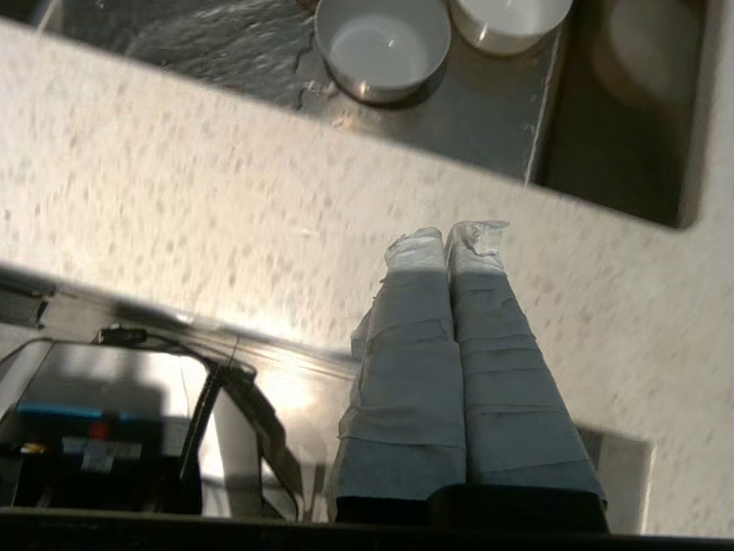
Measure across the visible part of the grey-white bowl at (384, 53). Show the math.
Physical span ≈ 11.8 cm
Opposite edges: (320, 53), (447, 53)
Span in the image = 447 − 320 = 127 px
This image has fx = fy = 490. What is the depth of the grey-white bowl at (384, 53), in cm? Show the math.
Depth = focal length × physical span / span in the image = 490 × 11.8 / 127 = 45.5 cm
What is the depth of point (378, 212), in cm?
21.4
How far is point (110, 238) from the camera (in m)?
0.196
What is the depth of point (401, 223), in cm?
21.4
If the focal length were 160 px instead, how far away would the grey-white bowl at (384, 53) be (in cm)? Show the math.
Depth = focal length × physical span / span in the image = 160 × 11.8 / 127 = 14.9 cm
